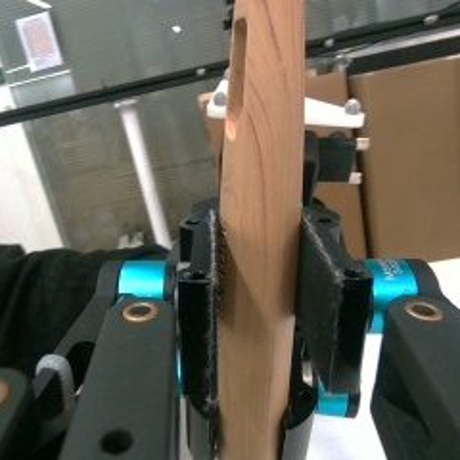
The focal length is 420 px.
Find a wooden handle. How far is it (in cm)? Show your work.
Location: (261, 163)
Edges: (224, 229), (298, 230)
Apparent size = √((298 - 224)² + (230 - 229)²) = 74 px
Real size ≈ 1.7 cm
Depth = focal length × real size / apparent size = 420 × 1.7 / 74 = 9.6 cm
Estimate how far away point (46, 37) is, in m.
2.485
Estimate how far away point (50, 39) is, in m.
2.487
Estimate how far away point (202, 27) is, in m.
2.473
